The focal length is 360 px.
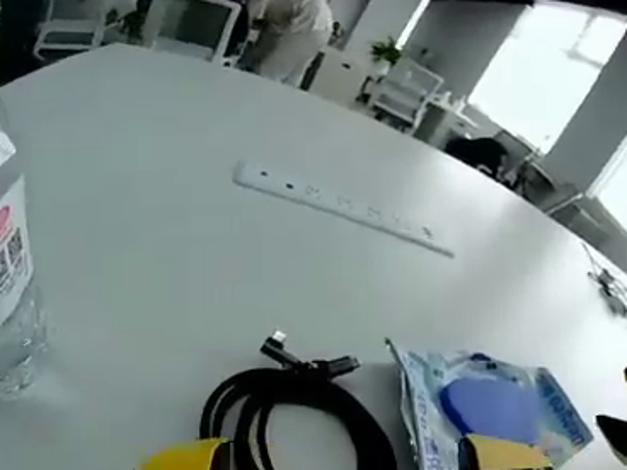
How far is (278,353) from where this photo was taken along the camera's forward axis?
20.7 cm

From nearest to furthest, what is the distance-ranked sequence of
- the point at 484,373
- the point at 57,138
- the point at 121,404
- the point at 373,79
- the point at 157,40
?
the point at 121,404 < the point at 484,373 < the point at 57,138 < the point at 157,40 < the point at 373,79

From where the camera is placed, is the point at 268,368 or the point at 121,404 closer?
the point at 121,404

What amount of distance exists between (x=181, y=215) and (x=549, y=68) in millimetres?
3943

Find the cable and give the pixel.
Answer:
[302,441]

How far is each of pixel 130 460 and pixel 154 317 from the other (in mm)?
94

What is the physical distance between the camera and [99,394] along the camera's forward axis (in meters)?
0.15

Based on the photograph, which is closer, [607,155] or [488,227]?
[488,227]

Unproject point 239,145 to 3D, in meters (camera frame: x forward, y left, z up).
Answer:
(0.464, 0.098, 0.120)

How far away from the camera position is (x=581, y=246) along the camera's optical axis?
106.4 centimetres

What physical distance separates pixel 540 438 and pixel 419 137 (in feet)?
10.67

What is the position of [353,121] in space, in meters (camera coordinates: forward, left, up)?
(0.820, -0.091, 0.268)

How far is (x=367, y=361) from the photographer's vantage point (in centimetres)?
24.8

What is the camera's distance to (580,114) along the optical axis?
2382mm

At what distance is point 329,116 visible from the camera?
766 mm

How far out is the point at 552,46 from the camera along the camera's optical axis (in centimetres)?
281.9

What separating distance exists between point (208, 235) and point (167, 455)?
22.3 centimetres

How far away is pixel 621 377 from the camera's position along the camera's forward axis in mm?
417
